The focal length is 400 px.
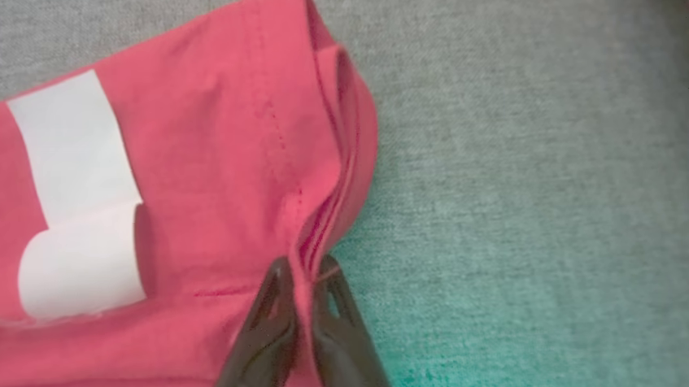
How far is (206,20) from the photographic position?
10.6 centimetres

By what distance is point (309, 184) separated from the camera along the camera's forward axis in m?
0.10

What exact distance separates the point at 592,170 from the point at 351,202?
63mm

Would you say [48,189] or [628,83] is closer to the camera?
[48,189]

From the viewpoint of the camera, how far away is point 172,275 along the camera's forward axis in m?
0.09

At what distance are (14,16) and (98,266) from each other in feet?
0.33

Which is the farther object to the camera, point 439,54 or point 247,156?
point 439,54

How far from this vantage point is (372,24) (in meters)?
0.12

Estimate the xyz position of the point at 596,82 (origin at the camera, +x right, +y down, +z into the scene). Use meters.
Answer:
(0.067, -0.029, 0.118)

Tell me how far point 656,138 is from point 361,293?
0.284ft

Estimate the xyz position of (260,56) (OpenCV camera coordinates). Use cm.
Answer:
(-2.0, -3.3, 9.9)

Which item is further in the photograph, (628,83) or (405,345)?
(628,83)

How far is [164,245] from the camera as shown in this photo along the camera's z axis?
0.10 m

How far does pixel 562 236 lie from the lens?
0.10 m

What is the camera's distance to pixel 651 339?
0.10 m

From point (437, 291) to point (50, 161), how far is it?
0.10 m

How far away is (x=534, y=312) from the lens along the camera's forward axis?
0.324 ft

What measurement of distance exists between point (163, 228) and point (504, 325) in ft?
0.28

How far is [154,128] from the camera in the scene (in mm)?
100

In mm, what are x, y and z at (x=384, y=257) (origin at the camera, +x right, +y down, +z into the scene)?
(10, 16, 102)

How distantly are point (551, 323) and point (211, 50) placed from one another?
10.8 cm
